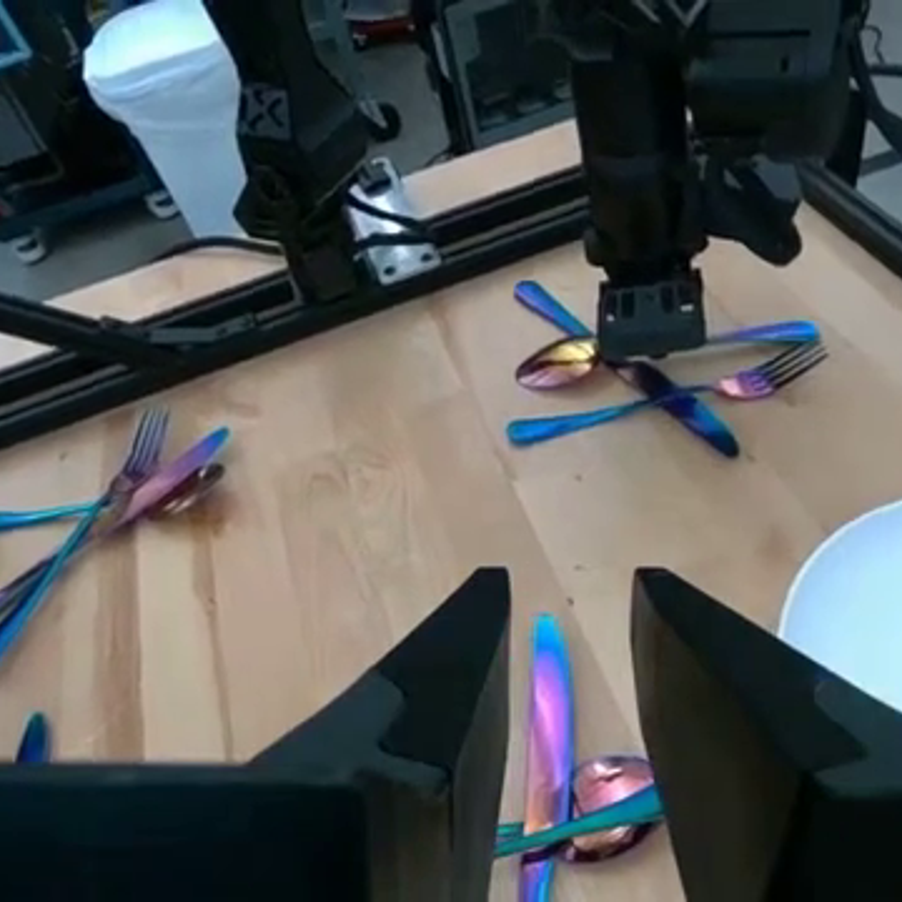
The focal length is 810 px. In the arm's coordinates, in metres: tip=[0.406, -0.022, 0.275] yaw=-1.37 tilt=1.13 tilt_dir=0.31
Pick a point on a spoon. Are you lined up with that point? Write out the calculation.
Spoon: pixel (562, 362)
Where the gripper would land if lowered straight down: below the picture
Offset right in the picture ≈ -0.030 m
Offset up in the picture ≈ 0.359 m
Picture right, in the arm's axes = (cos(yaw), sin(yaw)) = (cos(-1.37), sin(-1.37)) = (0.199, -0.980)
Picture up, in the arm's axes = (-sin(yaw), cos(yaw)) = (0.980, 0.199)
Move = offset right · picture right + offset up · picture up = -0.030 · (0.199, -0.980) + 0.359 · (0.980, 0.199) = (0.346, 0.101) m
Target = tip + move = (0.406, -0.022) + (0.346, 0.101) = (0.752, 0.079) m
Length of the move = √(0.346² + 0.101²) = 0.360 m
Lined up (within 0.02 m)? 0.360 ≥ 0.02, so no
